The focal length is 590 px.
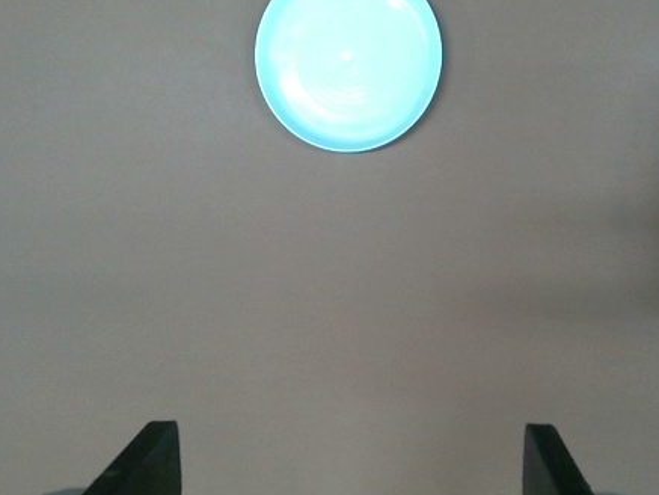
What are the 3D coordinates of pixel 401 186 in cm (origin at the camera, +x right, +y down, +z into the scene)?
(7.6, -6.3, 60.1)

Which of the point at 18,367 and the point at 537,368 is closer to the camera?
the point at 537,368

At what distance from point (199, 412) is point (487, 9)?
0.535 meters

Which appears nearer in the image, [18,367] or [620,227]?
[620,227]

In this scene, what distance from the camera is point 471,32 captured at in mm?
562

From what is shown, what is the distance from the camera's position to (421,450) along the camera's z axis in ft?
2.130

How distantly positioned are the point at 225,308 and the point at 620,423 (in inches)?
17.63

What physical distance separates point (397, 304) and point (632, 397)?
27.1 cm

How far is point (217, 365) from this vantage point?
67.4 centimetres

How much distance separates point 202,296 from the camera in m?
0.661

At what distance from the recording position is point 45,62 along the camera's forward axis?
645mm

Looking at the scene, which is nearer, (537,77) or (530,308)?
(537,77)

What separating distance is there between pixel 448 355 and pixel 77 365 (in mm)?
425

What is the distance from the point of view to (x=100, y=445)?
0.719m

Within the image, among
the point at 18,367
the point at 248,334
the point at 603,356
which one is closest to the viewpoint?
the point at 603,356

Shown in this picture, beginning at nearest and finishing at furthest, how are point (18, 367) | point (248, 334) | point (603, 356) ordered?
point (603, 356) < point (248, 334) < point (18, 367)

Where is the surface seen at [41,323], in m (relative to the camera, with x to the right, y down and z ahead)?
(-0.327, 0.087, 0.702)

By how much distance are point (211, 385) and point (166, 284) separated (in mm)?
125

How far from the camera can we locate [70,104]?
649 mm

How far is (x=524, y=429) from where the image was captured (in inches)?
24.57

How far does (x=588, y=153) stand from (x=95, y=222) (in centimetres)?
53.0

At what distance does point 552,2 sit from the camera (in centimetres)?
54.3

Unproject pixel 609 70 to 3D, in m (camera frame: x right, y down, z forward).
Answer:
(0.275, -0.174, 0.544)
